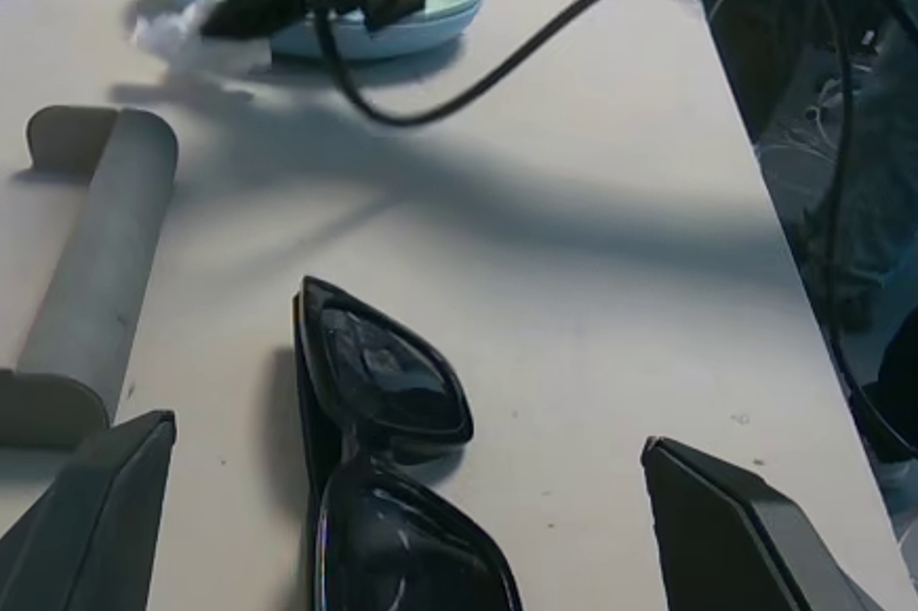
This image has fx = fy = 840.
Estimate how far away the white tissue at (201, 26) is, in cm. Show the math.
Actual span: about 3.5 cm
Endpoints: (199, 73), (203, 0)
Span in pixels = sqrt((203 - 199)^2 + (73 - 0)^2) = 73 px
Distance = focal length * actual span / span in pixels = 840 * 3.5 / 73 = 40.3 cm
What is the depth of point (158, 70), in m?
0.443
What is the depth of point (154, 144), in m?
0.338
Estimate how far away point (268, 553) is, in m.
0.230
